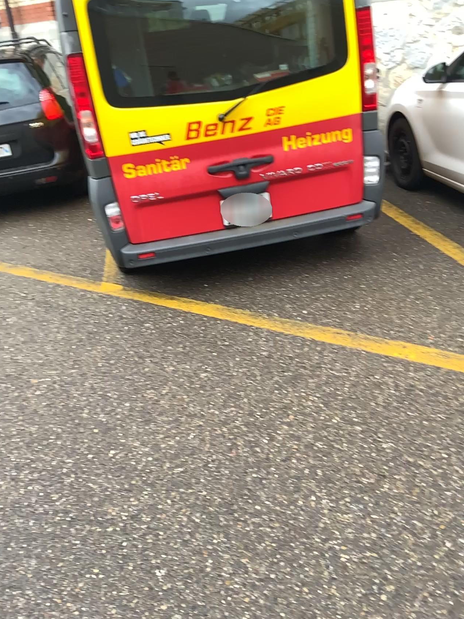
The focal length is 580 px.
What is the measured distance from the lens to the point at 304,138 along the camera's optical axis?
3504 mm

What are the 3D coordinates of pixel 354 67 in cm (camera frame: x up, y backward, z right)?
(139, -337, 70)

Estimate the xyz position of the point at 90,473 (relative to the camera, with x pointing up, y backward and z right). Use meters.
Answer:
(-0.65, -2.32, -0.56)

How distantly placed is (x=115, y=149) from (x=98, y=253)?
1.32 m

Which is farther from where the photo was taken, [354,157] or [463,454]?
[354,157]

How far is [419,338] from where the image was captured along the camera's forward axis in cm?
288

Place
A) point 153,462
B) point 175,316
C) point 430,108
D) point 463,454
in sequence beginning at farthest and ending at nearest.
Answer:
1. point 430,108
2. point 175,316
3. point 153,462
4. point 463,454

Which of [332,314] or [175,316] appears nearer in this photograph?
[332,314]

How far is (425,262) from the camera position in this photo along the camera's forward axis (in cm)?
370

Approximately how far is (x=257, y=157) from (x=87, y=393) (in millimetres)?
1706

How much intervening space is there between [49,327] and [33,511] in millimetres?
1588

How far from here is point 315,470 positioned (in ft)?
7.10

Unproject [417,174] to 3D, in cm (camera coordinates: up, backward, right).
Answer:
(114, -495, 157)

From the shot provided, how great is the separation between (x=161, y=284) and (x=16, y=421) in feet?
4.94

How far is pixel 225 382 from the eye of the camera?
2772 millimetres

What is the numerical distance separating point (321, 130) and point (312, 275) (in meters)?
0.90

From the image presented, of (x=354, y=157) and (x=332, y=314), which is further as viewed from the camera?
(x=354, y=157)

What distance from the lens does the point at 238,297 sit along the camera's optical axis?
3.62m

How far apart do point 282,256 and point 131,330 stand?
1295 mm

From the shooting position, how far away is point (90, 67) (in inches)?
127

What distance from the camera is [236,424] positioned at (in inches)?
97.5

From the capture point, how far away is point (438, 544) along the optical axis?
1.79 m

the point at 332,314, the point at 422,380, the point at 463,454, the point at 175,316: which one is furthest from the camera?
the point at 175,316
